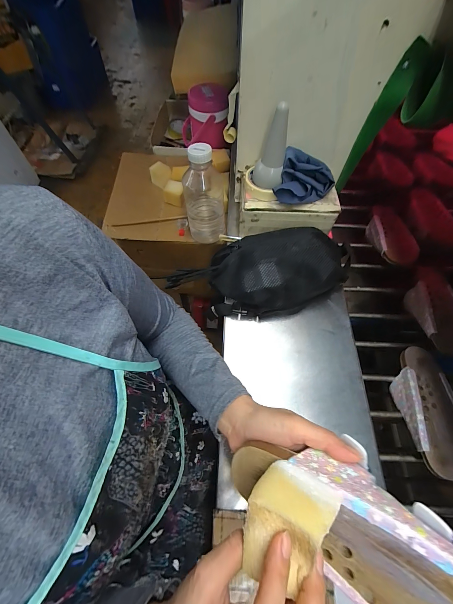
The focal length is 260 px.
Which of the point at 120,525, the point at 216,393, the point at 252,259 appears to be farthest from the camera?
the point at 252,259

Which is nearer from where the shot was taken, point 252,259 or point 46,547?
point 46,547

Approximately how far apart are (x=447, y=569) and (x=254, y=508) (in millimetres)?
121

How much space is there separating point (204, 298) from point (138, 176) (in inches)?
17.43

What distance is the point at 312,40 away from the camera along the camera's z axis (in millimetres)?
359

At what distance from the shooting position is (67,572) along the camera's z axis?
170 mm

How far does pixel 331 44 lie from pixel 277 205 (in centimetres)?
23.4

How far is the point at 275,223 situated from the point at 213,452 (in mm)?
439

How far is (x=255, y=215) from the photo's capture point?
51.6 centimetres

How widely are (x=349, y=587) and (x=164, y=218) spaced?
28.64 inches

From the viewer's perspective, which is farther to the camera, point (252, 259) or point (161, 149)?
point (161, 149)

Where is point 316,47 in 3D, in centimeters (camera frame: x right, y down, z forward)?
(12.8, -36.0, 36.8)

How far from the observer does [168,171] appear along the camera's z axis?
0.738 meters

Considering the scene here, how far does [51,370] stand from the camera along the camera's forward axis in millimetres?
167

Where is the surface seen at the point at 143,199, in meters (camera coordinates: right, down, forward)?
(-0.239, -0.296, 0.753)

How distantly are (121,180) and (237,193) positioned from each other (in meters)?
0.346

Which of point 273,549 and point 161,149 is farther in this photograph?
point 161,149

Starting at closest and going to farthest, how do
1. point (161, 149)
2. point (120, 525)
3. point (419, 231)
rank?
point (120, 525) → point (419, 231) → point (161, 149)

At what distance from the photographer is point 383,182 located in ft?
2.376

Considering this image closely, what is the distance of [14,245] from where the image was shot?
0.521 ft

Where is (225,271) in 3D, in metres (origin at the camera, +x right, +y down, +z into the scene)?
(-0.002, -0.056, 0.484)

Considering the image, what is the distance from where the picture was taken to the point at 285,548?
167 mm

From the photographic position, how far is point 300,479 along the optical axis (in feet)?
0.655
